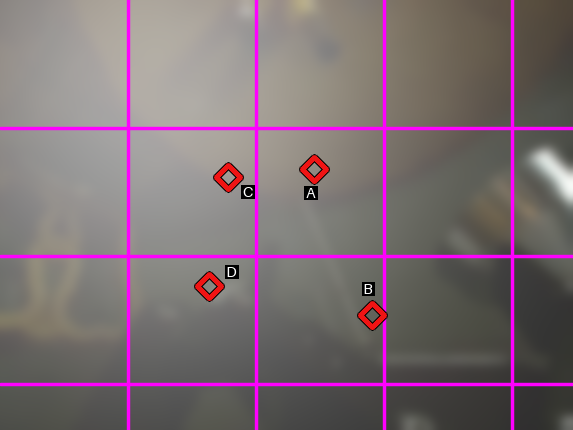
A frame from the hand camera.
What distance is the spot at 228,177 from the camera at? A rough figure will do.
43 inches
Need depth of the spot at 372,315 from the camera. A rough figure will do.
44 inches
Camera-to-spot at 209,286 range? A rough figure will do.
50 inches
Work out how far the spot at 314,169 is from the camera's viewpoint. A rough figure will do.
46 inches
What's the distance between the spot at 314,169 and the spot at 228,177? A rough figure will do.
9 inches
